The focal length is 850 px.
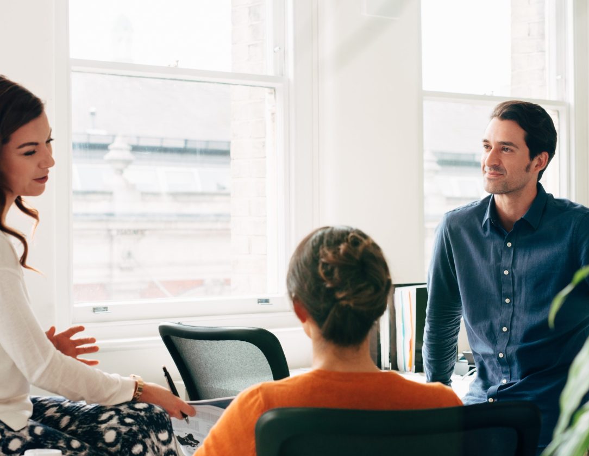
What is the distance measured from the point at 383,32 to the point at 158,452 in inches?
75.6

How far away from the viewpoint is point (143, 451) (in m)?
1.70

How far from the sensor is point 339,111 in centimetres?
346

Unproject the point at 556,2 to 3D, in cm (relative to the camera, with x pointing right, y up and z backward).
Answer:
(25, 21, -81)

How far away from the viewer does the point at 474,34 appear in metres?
4.06

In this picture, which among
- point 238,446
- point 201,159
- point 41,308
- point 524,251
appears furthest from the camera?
point 201,159

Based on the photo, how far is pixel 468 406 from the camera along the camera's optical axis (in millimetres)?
1046

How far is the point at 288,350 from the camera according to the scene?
3307 mm

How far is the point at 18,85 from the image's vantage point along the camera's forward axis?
181cm

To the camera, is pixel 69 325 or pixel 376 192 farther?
pixel 376 192

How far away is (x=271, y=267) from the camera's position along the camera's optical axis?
3.53 meters

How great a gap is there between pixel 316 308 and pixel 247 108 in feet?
7.45

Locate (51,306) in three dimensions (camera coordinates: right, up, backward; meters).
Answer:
(-0.80, -0.26, -2.79)

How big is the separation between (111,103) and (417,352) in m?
1.44

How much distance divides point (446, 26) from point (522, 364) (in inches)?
91.3

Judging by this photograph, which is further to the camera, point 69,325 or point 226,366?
point 69,325

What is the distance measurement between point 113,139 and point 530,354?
1.77 metres

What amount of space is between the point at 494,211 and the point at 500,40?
2168 mm

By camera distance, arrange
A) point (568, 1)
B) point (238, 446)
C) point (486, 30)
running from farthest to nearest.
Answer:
point (486, 30) > point (238, 446) > point (568, 1)

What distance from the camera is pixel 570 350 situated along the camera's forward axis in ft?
6.69

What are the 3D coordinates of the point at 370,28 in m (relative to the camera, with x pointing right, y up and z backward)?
(0.07, 0.18, -0.77)

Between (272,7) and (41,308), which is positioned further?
(272,7)

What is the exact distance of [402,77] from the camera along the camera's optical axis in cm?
358
